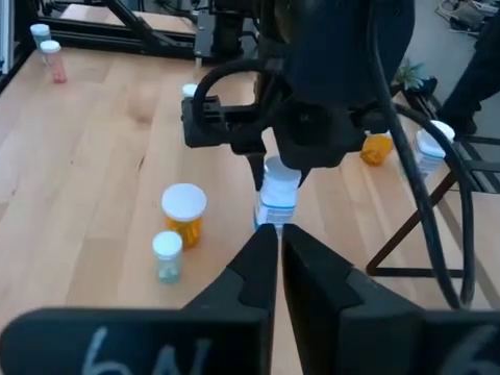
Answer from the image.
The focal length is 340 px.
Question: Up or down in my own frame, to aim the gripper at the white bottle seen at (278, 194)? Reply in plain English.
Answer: Move down.

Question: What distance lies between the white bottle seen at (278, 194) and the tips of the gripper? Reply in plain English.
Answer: The gap is 223 mm.

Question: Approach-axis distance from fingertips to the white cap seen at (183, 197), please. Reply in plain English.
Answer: Around 223 mm forward.

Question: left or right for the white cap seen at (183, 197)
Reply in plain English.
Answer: Left.

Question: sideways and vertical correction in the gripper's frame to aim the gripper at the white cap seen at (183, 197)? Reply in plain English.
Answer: Shift 72 mm left and 77 mm down.

